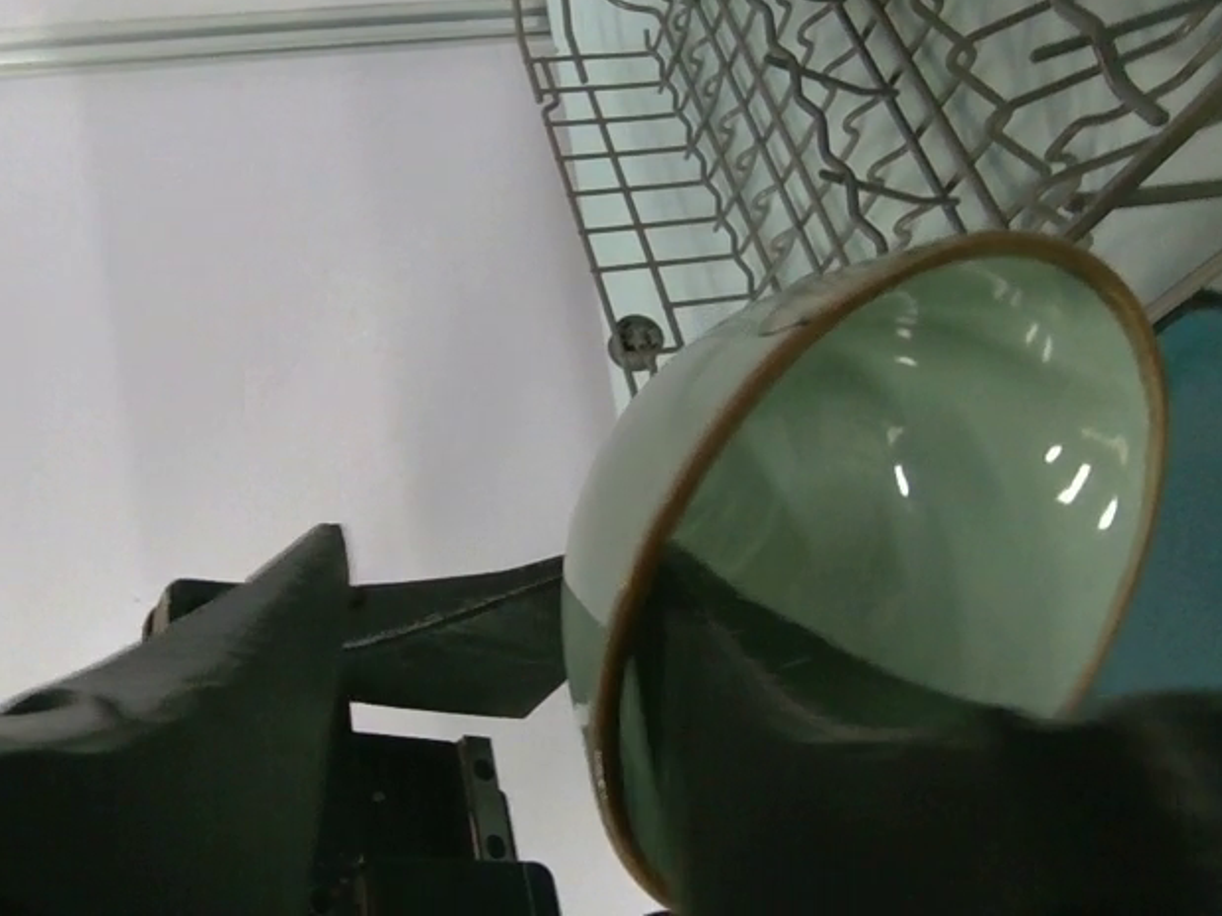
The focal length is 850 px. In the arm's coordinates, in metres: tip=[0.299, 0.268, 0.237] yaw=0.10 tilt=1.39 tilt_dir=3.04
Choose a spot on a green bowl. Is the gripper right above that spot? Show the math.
Green bowl: pixel (869, 539)
Where the gripper would land: (919, 481)
Error right in the picture: about 0.002 m
Error up in the picture: about -0.012 m
Picture right, in the arm's axes = (cos(yaw), sin(yaw)) = (cos(0.10), sin(0.10)) = (0.995, 0.100)
Picture up, in the arm's axes = (-sin(yaw), cos(yaw)) = (-0.100, 0.995)
Move = error right * picture right + error up * picture up = 0.002 * (0.995, 0.100) + (-0.012) * (-0.100, 0.995) = (0.003, -0.012) m
Target = tip + move = (0.299, 0.268) + (0.003, -0.012) = (0.302, 0.256) m
Distance to move = sqrt(0.003^2 + (-0.012)^2) = 0.012 m
Lined up (within 0.02 m)? 0.012 < 0.02, so yes
